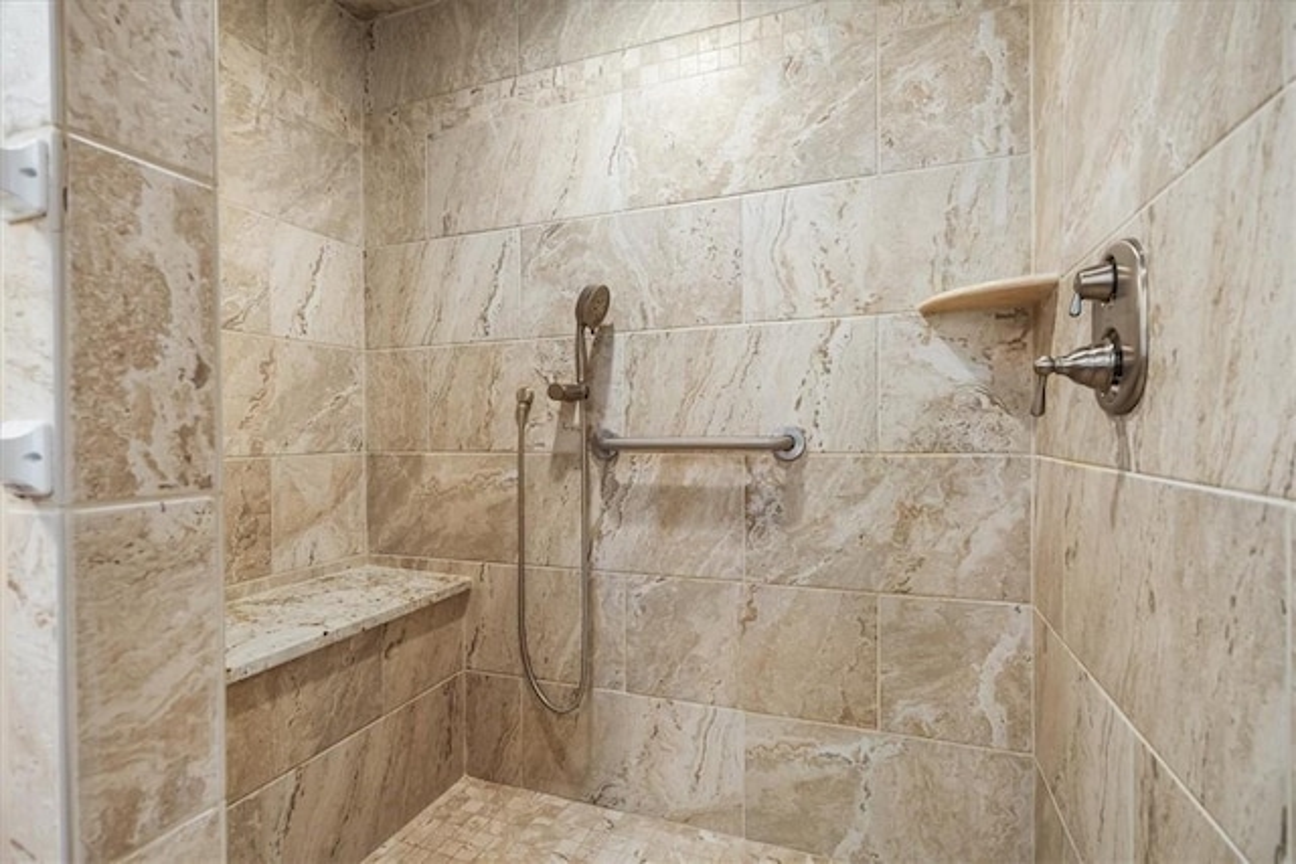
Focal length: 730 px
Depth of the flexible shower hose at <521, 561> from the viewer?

The camera is 1783 mm from the flexible shower hose at <521, 561>.

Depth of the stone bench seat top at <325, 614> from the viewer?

The camera is 1592 mm from the stone bench seat top at <325, 614>.

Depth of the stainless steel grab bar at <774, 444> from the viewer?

The camera is 1557 mm from the stainless steel grab bar at <774, 444>.

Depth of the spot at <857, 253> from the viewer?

The camera is 1542 mm from the spot at <857, 253>.

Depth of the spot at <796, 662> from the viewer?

The camera is 1585 mm from the spot at <796, 662>.

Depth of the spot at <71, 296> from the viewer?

The camera is 658 mm from the spot at <71, 296>.

